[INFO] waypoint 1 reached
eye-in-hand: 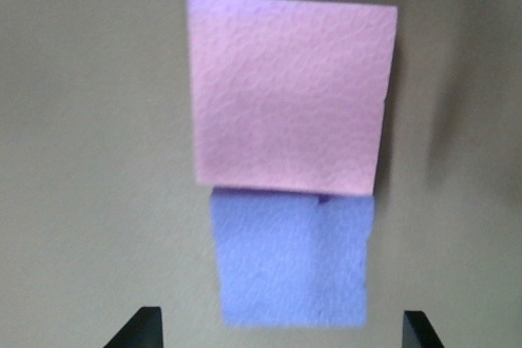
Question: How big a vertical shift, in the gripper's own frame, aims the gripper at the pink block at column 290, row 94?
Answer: 9.1 centimetres up

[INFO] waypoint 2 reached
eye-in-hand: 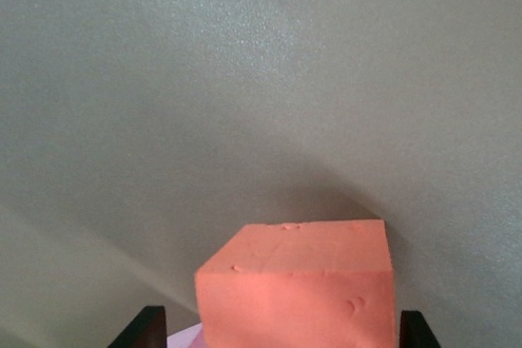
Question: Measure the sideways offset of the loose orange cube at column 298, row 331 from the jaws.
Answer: 0.7 centimetres right

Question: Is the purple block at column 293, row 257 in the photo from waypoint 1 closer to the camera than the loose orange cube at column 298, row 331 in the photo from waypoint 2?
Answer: no

